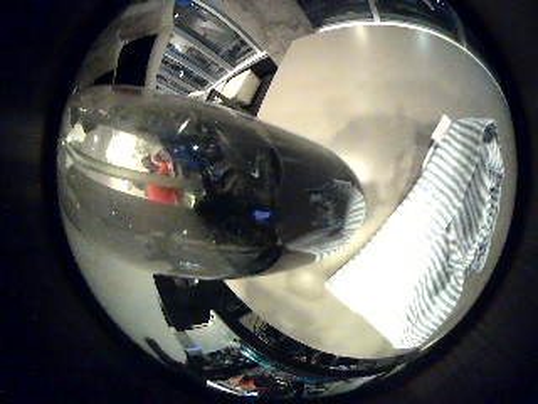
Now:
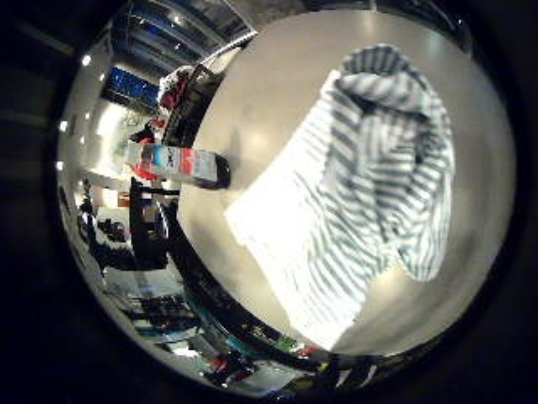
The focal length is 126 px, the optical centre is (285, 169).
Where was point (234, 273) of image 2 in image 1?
[321, 330]
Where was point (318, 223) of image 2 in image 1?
[435, 265]
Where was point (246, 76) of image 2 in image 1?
[299, 100]
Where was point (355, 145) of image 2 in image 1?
moved
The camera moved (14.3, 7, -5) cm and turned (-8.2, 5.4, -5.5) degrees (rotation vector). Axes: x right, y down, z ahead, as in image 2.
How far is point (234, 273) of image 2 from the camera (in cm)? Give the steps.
In image 1: (321, 330)
Lens distortion: too large to triangulate
Depth by eye ≈ 22.1 cm
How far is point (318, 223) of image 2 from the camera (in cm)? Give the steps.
In image 1: (435, 265)
Lens distortion: too large to triangulate
Depth by eye ≈ 15.0 cm
